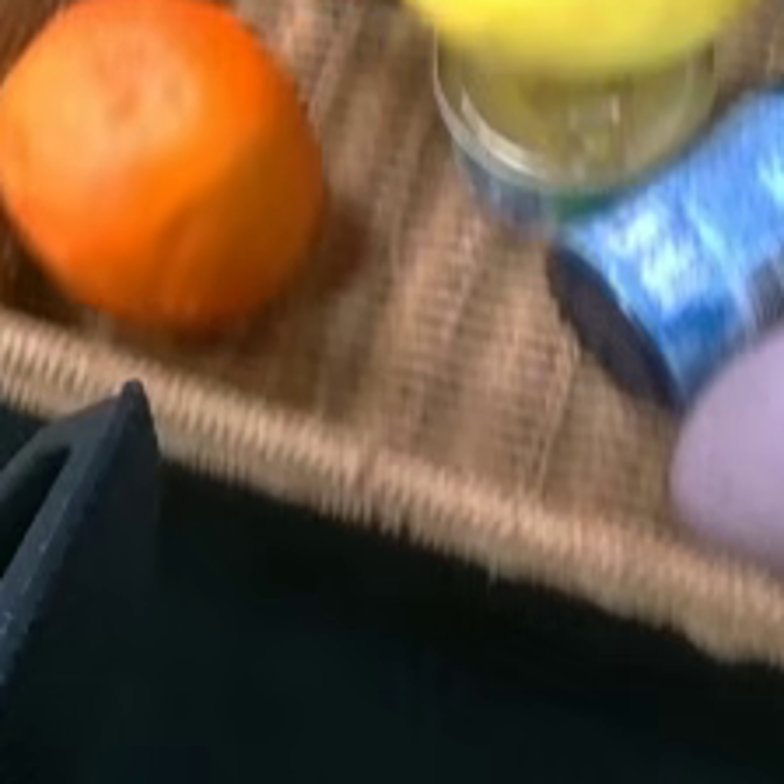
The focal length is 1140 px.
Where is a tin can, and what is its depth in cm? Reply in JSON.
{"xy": [554, 141], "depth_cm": 25.9}
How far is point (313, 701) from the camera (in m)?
0.281
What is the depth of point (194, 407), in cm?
22.8
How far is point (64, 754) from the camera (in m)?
0.095
